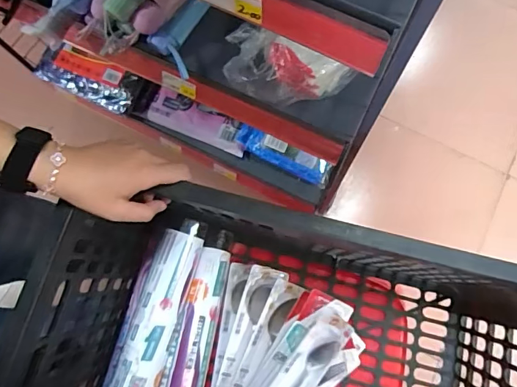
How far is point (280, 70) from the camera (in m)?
0.60
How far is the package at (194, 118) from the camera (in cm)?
103.4
